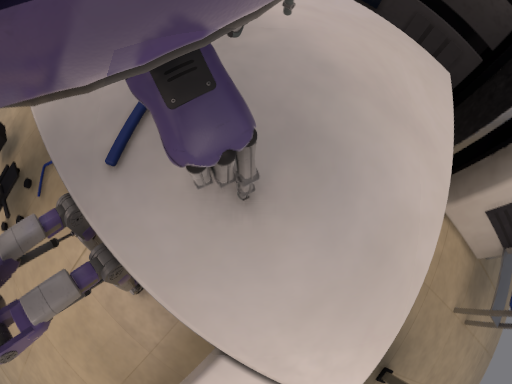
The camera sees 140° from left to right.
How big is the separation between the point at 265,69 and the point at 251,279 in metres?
0.298

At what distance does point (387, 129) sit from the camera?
0.949 feet

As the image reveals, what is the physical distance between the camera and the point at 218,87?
12.0 cm

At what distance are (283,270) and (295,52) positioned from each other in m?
0.355

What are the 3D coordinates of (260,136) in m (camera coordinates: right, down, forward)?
(0.006, -0.069, 0.253)

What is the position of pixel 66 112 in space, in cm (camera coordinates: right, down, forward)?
(-32.3, -13.5, 23.4)

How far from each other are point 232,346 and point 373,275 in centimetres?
18.5

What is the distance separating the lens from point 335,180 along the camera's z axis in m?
0.248

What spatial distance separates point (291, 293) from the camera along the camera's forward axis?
203 mm

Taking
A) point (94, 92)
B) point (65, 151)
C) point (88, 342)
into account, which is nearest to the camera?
point (65, 151)

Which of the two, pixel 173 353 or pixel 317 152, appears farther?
pixel 173 353

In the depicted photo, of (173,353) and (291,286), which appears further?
(173,353)

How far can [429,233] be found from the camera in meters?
0.244

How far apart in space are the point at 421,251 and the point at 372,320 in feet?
0.420

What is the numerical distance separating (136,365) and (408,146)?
134.1 cm

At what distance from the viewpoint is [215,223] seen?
0.711ft

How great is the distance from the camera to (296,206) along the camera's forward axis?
232 millimetres

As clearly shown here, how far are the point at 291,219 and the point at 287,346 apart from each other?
14.5 centimetres

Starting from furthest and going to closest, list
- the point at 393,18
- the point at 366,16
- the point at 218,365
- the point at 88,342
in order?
the point at 393,18, the point at 88,342, the point at 366,16, the point at 218,365

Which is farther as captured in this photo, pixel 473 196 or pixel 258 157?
pixel 473 196

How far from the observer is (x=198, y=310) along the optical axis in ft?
0.615

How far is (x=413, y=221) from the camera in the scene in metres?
0.246

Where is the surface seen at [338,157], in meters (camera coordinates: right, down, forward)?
(0.108, -0.045, 0.258)
